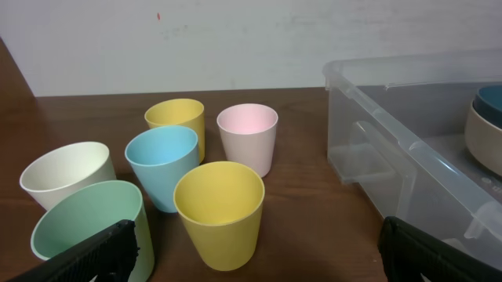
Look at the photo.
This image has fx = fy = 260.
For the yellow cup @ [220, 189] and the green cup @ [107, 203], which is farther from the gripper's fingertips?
the green cup

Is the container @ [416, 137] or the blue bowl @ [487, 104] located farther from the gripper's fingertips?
the blue bowl

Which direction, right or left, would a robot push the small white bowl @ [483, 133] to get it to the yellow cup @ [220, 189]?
left

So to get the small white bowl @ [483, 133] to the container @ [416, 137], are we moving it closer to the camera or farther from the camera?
closer

